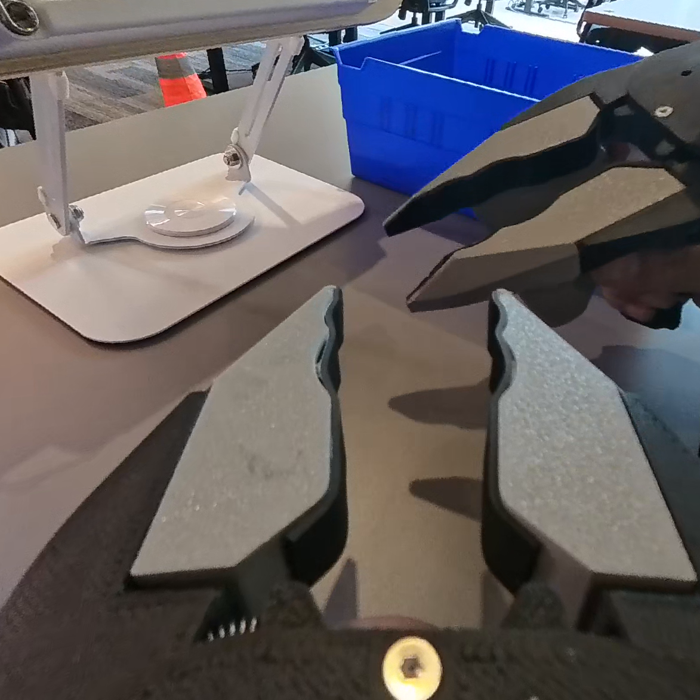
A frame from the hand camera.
Quick one: depth of the spot at pixel (533,176) (centimeters)?
19.0 cm
Camera-to-white document stand at (167,258) range (centimeters)?
33.6 cm
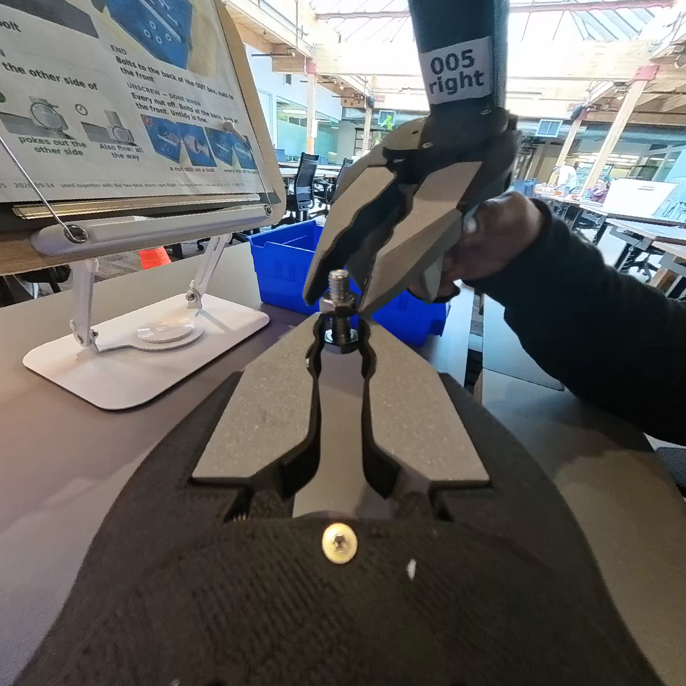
Quick one: depth of the spot at pixel (154,263) (centimeters)?
168.7 cm
Camera-to-steel bolt at (338,278) range (centimeters)?
12.3 cm
